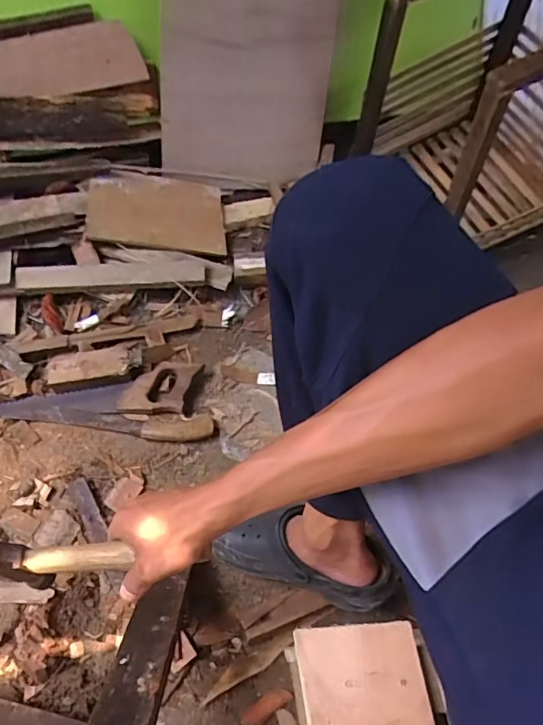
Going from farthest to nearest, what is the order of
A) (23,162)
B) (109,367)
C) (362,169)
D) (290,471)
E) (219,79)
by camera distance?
(219,79), (23,162), (109,367), (362,169), (290,471)

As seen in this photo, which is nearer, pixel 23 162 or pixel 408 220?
pixel 408 220

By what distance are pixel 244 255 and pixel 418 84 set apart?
1.525 feet

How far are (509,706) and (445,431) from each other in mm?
192

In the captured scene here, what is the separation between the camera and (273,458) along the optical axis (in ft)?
1.183

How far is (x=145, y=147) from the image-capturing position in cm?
108.6

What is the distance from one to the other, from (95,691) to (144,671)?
20.6 cm

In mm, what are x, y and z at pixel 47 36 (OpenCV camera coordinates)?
(-395, -545, 993)

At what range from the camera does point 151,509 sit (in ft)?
1.275

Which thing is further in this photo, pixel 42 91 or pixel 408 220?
pixel 42 91

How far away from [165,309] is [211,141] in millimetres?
455

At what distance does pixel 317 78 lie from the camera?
1.169m

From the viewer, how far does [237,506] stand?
1.198ft

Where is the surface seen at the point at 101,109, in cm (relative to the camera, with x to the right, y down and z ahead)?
(-32.2, -45.0, 104.8)

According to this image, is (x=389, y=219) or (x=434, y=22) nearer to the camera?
(x=389, y=219)

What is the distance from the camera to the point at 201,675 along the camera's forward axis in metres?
0.657

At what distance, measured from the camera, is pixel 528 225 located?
115.0 centimetres

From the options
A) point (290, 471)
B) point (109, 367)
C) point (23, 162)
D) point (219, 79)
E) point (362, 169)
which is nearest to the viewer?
point (290, 471)

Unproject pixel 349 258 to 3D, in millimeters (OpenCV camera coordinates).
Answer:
(45, -60, 366)

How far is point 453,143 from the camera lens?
129.9 cm

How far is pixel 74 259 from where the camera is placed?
1.005 metres

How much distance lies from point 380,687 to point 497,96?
78.0 cm

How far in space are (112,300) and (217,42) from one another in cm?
49.5
